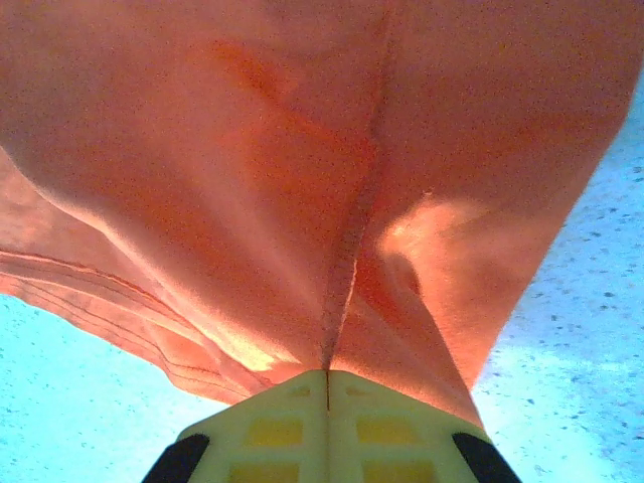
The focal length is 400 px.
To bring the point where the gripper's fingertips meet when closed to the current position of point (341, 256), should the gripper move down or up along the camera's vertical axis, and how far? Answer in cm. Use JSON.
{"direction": "up", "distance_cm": 3.0}

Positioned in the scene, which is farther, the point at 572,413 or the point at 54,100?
the point at 54,100

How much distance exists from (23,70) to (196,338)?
0.182m

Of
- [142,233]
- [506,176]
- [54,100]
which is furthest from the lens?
[54,100]

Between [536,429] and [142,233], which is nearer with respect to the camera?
[536,429]

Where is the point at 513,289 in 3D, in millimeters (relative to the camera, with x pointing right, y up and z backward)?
(79, -18, -164)

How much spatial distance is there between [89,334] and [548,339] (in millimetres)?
281

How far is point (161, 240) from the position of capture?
7.77 inches

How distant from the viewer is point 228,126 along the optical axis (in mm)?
187

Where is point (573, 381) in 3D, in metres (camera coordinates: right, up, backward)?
(0.105, -0.057, -0.164)

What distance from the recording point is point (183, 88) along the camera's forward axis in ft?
0.637

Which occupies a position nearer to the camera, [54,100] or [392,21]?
[392,21]

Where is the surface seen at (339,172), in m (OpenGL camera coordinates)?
(0.007, 0.032, -0.172)

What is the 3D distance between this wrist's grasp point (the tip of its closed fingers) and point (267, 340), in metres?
0.090

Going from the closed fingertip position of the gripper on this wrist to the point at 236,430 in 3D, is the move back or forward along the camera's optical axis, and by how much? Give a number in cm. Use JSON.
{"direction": "back", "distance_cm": 2.8}

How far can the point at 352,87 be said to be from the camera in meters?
0.164

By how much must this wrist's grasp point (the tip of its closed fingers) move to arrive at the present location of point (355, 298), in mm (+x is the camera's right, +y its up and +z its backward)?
(13, 12, -79)

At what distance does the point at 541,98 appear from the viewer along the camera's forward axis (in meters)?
0.142

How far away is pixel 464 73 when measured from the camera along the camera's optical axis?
0.149 m

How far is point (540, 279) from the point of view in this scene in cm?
15.9

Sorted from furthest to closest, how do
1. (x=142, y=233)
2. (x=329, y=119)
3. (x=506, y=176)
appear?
(x=142, y=233) > (x=329, y=119) > (x=506, y=176)

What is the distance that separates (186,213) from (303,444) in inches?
6.28

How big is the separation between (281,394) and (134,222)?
0.521ft

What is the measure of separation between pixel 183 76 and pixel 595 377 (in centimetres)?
22.9

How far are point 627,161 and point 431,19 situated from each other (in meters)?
0.089

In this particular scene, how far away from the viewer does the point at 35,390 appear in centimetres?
31.3

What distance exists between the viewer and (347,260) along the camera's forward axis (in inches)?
6.82
